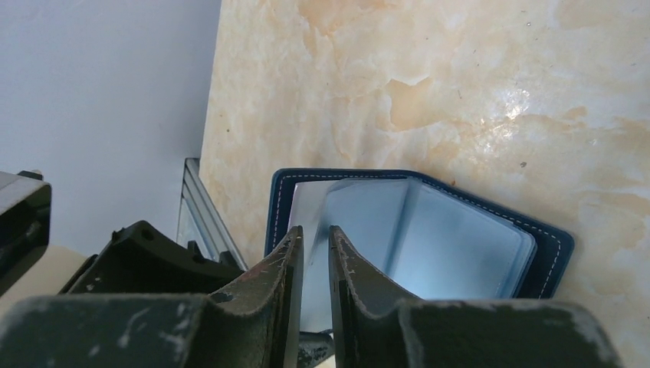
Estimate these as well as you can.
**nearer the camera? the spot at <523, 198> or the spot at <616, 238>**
The spot at <616, 238>.

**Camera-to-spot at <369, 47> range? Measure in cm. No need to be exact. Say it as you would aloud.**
Twenty-one centimetres.

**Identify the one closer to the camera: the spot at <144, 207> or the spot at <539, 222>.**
The spot at <539, 222>.

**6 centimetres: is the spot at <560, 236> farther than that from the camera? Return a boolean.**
True

